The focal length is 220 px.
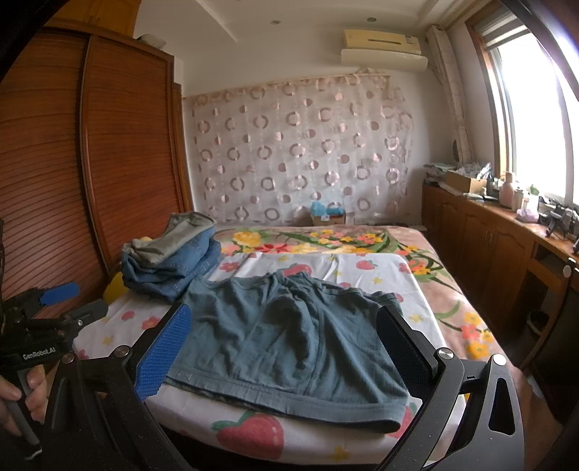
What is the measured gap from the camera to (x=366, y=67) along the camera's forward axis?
5.163 ft

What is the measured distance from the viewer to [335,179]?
207.9 cm

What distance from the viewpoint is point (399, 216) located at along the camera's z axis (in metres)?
2.02

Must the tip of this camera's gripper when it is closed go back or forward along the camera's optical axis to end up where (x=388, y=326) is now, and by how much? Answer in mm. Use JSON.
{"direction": "back", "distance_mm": 40}

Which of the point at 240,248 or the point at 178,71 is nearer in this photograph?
the point at 240,248

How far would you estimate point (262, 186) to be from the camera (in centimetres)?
219.8

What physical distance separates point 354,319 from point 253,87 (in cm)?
226.1

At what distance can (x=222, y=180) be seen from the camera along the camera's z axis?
2234 millimetres

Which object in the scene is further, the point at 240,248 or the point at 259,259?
the point at 240,248

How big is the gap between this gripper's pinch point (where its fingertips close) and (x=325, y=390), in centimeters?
17.6

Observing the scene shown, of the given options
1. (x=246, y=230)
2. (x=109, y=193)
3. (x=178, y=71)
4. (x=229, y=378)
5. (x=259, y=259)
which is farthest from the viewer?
(x=178, y=71)

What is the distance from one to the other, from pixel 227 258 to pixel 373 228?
119.4 centimetres

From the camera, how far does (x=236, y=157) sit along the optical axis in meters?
2.12

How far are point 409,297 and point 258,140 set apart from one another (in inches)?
80.56

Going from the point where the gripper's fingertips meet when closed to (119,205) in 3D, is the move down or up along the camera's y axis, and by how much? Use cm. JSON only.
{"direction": "up", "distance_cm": 19.8}

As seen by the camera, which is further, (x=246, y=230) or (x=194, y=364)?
(x=246, y=230)

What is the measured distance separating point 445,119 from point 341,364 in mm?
2517

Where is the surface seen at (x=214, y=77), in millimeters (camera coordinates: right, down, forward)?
(-735, -1731, 1838)

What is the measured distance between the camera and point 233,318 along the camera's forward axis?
0.36 m

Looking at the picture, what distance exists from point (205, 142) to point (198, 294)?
2.14 m

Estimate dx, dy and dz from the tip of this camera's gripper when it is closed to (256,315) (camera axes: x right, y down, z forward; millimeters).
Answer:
(-47, 93, 236)

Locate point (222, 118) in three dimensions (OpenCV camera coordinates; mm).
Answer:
(-627, -1238, 1988)

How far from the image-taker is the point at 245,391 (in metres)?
0.22

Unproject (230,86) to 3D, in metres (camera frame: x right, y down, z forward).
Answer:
(-0.546, -1.584, 1.862)

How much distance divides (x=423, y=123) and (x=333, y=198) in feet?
4.16

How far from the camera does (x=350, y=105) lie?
1.76 m

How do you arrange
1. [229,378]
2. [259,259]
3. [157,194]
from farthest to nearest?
[157,194]
[259,259]
[229,378]
